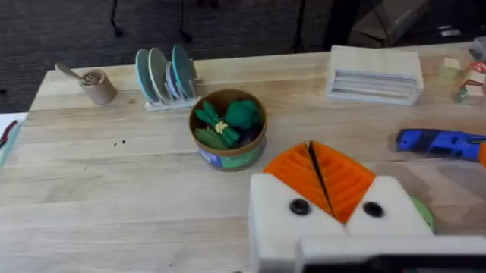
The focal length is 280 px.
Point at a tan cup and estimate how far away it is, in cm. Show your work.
Position in the image: (97, 85)
Edges: (88, 94), (108, 78)
Span in the image = sqrt((108 - 88)^2 + (94 - 78)^2) = 26 px
Real span: about 5.7 cm
Distance from the camera = focal length * real span / span in the image = 280 * 5.7 / 26 = 61.4 cm
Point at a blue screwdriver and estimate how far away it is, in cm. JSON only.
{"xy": [440, 142], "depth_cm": 50.9}
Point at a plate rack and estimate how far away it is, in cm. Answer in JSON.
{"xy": [163, 76], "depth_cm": 58.7}
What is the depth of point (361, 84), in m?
0.603
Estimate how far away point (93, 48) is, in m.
2.139
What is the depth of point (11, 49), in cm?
219.9
